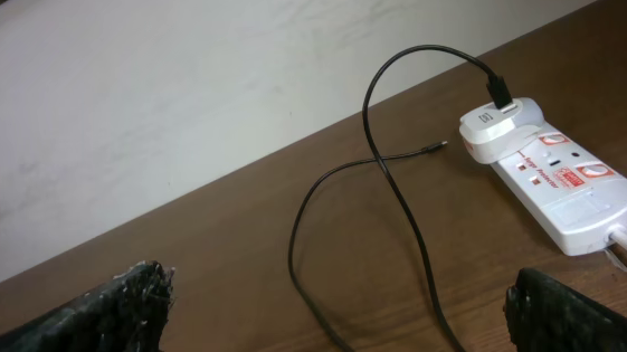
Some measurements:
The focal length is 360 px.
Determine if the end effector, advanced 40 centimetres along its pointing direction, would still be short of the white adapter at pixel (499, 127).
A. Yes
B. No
B.
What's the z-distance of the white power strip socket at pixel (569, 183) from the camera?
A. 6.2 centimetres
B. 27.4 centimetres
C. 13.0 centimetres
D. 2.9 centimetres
B.
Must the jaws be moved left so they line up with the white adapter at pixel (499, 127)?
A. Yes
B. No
B.
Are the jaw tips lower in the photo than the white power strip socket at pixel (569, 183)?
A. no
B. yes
B.
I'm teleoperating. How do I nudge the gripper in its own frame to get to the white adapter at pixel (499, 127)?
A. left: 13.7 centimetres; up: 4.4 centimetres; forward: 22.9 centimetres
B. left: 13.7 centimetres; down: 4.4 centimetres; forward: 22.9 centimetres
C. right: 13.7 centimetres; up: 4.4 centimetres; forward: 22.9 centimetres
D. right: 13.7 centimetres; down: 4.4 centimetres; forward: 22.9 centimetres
D.
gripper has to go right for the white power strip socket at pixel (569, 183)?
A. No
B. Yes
B.
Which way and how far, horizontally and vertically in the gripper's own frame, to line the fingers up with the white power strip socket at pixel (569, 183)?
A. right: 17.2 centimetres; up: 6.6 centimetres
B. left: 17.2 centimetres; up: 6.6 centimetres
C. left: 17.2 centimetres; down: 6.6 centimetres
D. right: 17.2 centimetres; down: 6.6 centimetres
D.
